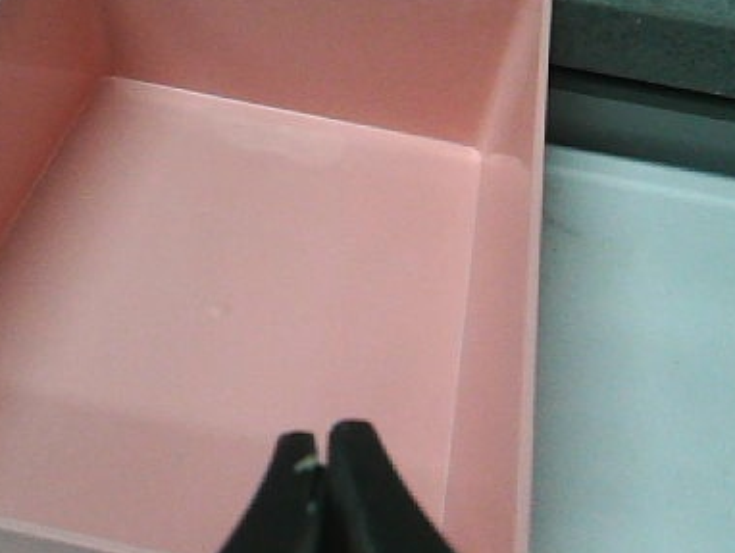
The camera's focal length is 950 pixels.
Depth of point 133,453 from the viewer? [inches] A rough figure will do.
15 in
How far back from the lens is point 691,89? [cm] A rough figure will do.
50 cm
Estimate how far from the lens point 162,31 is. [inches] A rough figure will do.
20 in
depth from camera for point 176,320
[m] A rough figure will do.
0.42 m
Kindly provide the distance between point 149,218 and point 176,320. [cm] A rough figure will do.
6 cm
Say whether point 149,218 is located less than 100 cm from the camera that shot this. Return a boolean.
True
